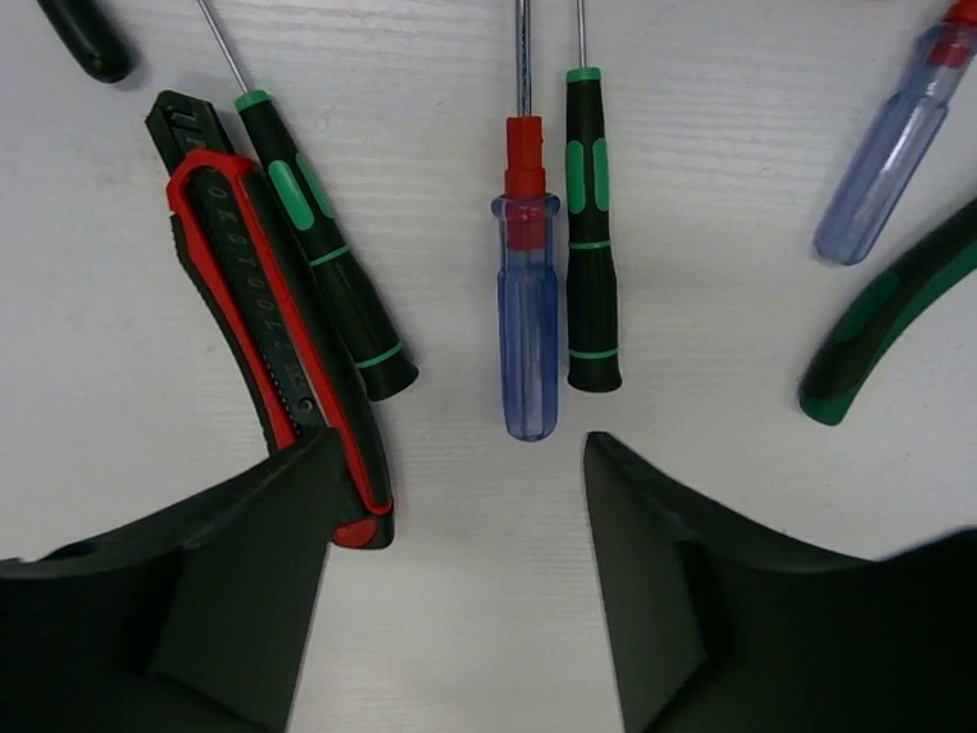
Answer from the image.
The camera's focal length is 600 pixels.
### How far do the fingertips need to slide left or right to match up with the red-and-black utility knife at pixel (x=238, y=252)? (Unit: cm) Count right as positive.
-6.8

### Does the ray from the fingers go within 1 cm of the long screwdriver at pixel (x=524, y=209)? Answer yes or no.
no

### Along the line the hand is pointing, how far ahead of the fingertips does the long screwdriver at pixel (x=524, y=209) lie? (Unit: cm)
6.7

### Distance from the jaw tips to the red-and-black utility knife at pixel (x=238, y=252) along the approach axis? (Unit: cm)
5.9

